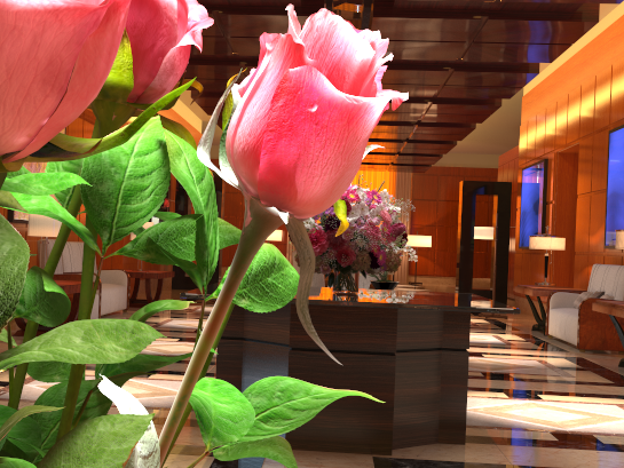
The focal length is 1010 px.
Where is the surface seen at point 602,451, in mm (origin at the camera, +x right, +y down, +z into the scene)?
(1498, 1125, 5354)

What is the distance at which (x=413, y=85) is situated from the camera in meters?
14.1

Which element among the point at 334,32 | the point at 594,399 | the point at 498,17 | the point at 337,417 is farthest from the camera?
the point at 498,17

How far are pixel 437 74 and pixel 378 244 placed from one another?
318 inches

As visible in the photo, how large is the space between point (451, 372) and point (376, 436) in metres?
0.63

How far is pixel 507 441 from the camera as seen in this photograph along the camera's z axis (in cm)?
550

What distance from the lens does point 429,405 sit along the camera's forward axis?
5.28 m

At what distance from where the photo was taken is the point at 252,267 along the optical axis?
14.8 inches

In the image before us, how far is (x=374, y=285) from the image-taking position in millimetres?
11347

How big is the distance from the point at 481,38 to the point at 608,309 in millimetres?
3293

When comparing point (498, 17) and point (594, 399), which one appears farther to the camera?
point (498, 17)

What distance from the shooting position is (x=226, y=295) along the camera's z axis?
0.31m

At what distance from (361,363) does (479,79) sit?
30.0ft

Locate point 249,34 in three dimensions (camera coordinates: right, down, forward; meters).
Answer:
(-0.69, -2.17, 11.05)

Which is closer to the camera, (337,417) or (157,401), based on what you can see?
(337,417)

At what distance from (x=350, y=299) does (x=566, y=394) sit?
315 cm

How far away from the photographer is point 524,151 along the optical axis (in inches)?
738

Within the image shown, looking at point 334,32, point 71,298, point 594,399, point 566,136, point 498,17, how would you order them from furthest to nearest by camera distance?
1. point 566,136
2. point 71,298
3. point 498,17
4. point 594,399
5. point 334,32

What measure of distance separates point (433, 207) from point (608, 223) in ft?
65.4

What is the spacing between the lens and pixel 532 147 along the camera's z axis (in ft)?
59.1

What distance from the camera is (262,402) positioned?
1.26 feet

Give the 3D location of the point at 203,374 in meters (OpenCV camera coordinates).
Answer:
(-0.04, 0.05, 0.39)

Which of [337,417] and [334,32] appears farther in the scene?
[337,417]
